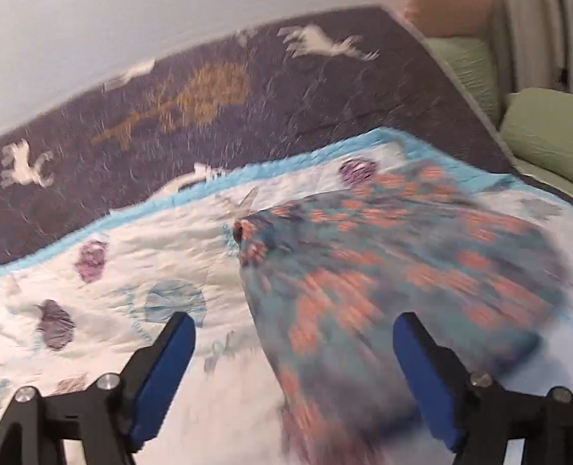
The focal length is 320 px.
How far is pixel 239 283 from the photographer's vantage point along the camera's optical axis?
1.647 feet

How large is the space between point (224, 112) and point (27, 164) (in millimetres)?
637

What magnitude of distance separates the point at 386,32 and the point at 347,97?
361 millimetres

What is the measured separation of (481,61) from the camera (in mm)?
860

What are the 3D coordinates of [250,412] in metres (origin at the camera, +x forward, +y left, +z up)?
(0.244, 0.033, -0.158)

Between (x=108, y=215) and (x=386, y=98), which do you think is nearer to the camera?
(x=108, y=215)

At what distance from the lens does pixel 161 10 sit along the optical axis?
785 mm

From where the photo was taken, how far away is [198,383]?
29.8cm

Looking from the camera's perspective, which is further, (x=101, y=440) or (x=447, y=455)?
(x=447, y=455)

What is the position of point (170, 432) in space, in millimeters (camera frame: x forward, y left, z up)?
(236, 109, -186)

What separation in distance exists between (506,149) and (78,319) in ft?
3.548

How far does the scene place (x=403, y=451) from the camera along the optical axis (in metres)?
0.179

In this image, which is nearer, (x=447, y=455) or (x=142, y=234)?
(x=447, y=455)

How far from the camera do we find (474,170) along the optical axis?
2.085ft

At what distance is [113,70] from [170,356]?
3.510 feet

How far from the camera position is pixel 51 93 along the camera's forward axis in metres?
0.776

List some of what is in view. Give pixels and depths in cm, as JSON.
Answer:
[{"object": "white quilt", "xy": [76, 323], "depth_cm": 45.5}]

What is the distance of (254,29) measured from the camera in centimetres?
84.8
